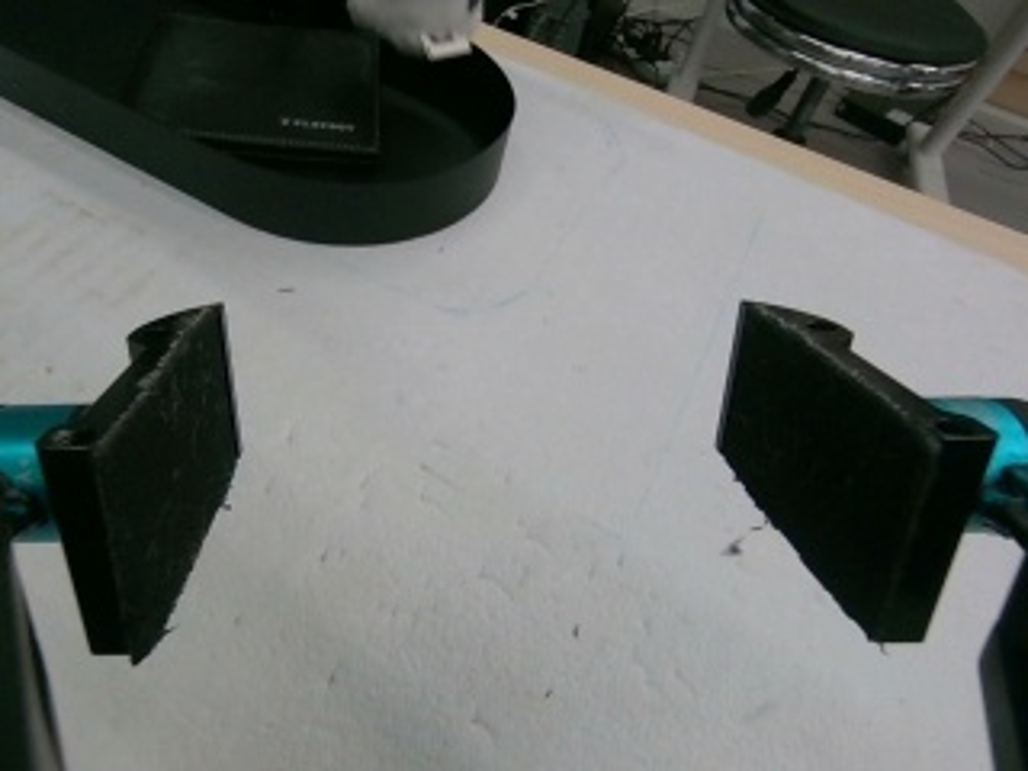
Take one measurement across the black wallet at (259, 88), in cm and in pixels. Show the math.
True size ≈ 10.9 cm
Edge pixels: (136, 77), (376, 100)
Apparent size = √((376 - 136)² + (100 - 77)²) = 241 px
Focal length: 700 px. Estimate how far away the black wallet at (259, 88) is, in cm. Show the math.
Distance = focal length × true size / apparent size = 700 × 10.9 / 241 = 31.7 cm
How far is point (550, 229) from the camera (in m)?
0.304
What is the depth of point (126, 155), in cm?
29.3
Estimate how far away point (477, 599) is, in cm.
19.4
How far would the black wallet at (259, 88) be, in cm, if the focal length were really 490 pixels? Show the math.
Distance = focal length × true size / apparent size = 490 × 10.9 / 241 = 22.2 cm
